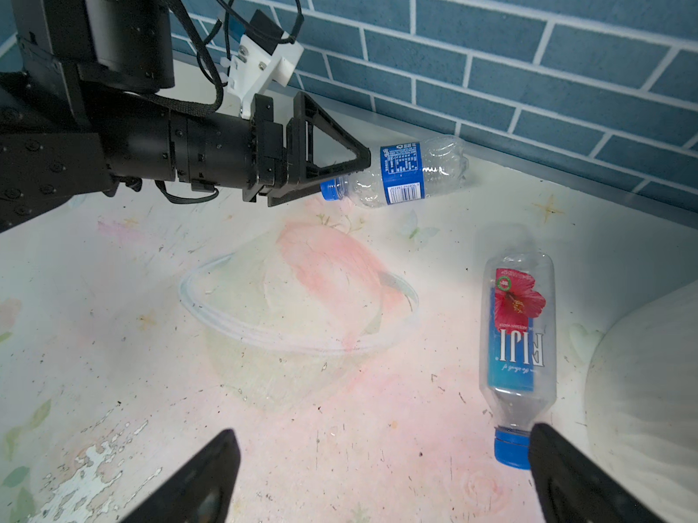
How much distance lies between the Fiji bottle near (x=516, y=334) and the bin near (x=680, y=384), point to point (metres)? Looks like 0.094 metres.
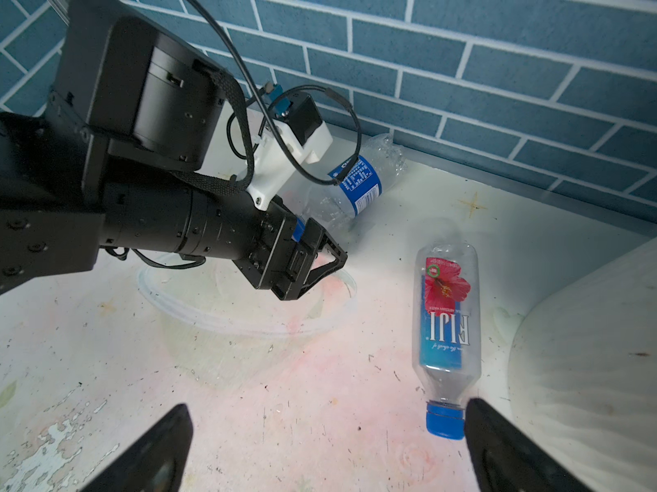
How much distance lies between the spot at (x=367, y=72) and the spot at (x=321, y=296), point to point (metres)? Looks like 0.262 metres.
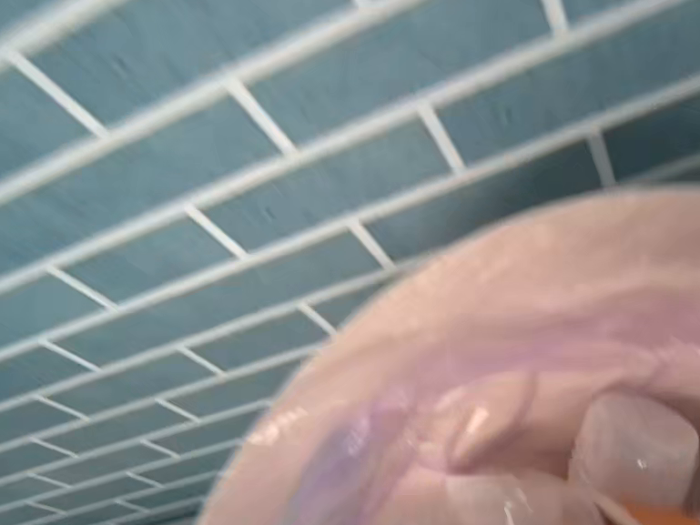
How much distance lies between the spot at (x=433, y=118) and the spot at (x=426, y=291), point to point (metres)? Looks like 0.098 metres.
